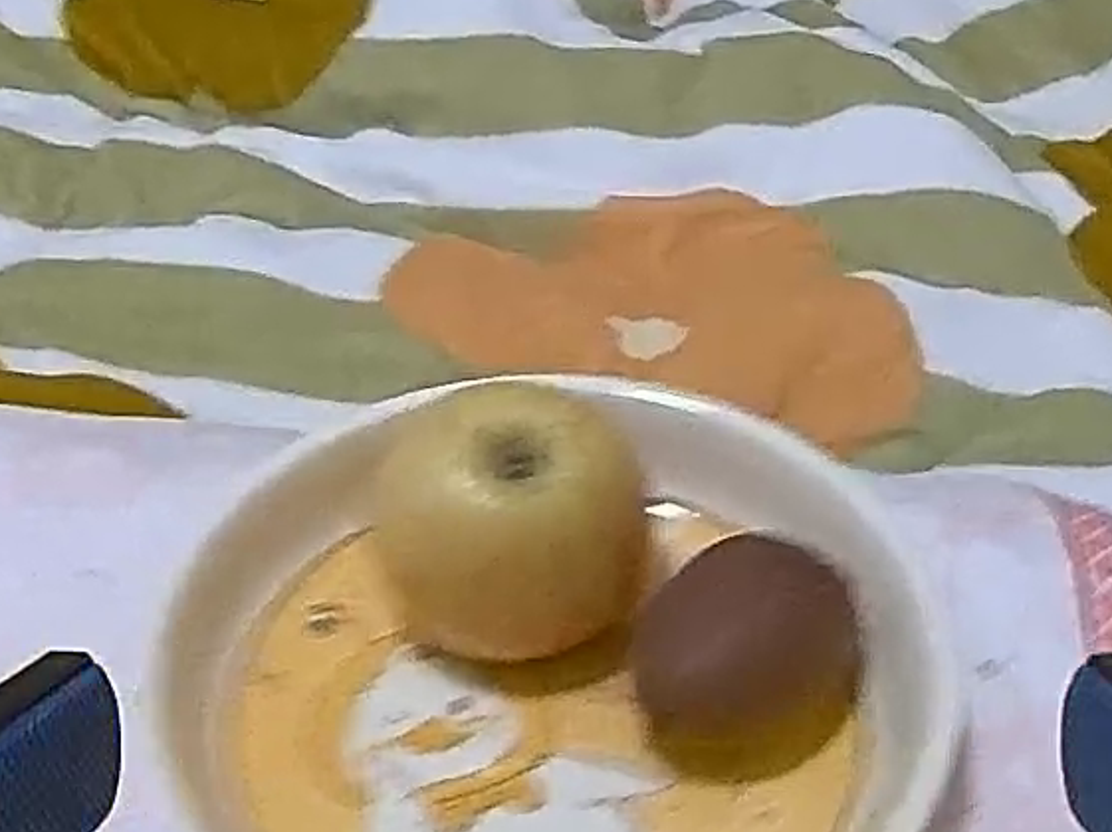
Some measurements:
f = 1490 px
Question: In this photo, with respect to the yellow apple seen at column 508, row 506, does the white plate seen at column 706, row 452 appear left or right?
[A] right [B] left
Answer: A

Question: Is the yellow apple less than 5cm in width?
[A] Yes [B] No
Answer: B

